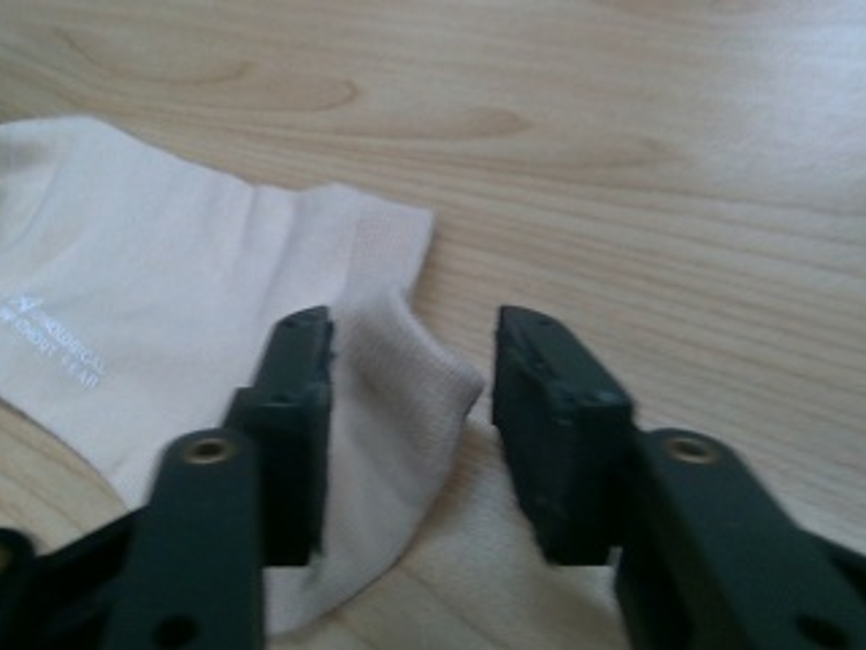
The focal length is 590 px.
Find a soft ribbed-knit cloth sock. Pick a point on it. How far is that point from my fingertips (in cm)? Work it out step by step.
Where the fingertips would meet: at (413, 358), depth ≈ 11.2 cm
Soft ribbed-knit cloth sock: at (98, 288), depth ≈ 15.7 cm
Forward = object depth − fingertip depth = 15.7 − 11.2 = 4.5 cm
Right of the fingertips ≈ -8.1 cm
Down from the fingertips ≈ -1.6 cm
Straight-line distance = √(forward² + right² + down²) = √(4.5² + (-8.1)² + (-1.6)²) = 9.4 cm
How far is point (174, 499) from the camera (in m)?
0.061
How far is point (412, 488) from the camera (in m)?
0.108
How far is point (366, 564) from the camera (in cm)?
10.8
